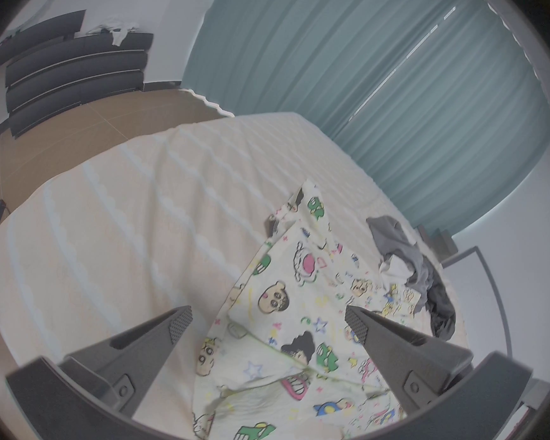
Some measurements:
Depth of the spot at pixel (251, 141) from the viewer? around 44.2 cm
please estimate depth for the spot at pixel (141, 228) around 16.6 cm
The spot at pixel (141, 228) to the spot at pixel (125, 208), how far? around 4.1 cm
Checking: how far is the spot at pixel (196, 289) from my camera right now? around 16.4 cm
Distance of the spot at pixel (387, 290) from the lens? around 37.0 cm
